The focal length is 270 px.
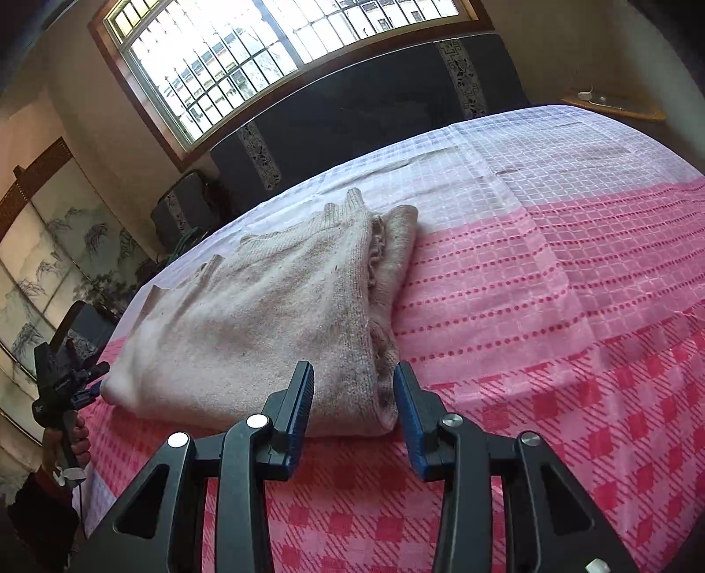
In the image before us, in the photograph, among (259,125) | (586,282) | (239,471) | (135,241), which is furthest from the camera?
(135,241)

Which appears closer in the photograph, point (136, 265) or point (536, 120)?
point (536, 120)

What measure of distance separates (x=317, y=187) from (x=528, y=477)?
0.46 m

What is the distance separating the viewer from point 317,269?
203mm

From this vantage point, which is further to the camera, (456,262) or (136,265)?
(136,265)

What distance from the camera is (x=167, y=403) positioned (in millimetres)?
180

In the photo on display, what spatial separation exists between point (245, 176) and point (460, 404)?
142.8 centimetres

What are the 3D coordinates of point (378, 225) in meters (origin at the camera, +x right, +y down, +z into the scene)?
(0.020, -0.062, 0.214)

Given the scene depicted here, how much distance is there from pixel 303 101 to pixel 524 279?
48.15 inches

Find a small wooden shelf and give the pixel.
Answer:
(617,106)

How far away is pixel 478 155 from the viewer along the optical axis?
10.95 inches

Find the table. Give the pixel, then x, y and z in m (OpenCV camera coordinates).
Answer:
(573,309), at (0.125, 0.004, 0.118)

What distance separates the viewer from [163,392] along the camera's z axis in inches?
7.30

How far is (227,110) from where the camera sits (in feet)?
4.21

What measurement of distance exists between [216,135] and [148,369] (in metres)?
1.53

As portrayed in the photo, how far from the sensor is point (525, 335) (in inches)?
5.02

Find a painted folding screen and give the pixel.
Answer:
[49, 265]

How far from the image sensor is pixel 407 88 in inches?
32.97

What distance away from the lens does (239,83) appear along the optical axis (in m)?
1.15

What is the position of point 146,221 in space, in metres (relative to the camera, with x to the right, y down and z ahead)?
(-1.621, -0.632, 1.629)
